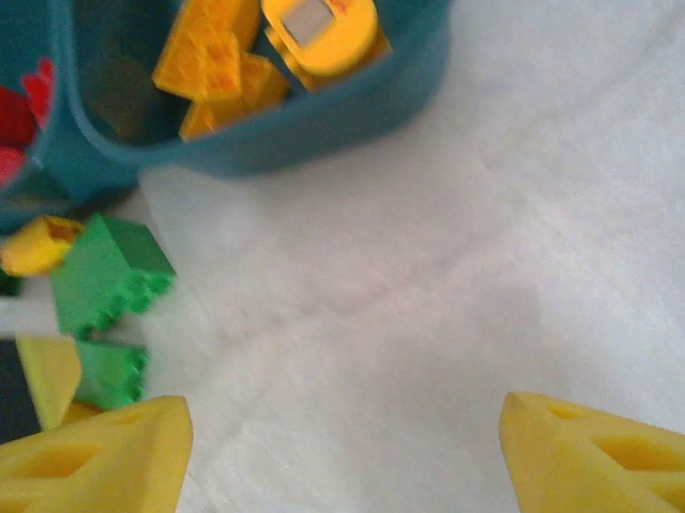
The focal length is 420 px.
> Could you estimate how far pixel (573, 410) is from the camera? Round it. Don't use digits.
eight centimetres
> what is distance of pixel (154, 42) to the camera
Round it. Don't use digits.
twenty-two centimetres
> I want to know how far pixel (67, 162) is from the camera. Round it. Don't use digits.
nineteen centimetres
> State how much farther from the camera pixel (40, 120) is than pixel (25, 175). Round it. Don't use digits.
seven centimetres
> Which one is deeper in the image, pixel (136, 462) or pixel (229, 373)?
pixel (229, 373)
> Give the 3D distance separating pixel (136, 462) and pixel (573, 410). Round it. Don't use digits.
eight centimetres
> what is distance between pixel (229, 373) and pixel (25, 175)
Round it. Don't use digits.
thirteen centimetres
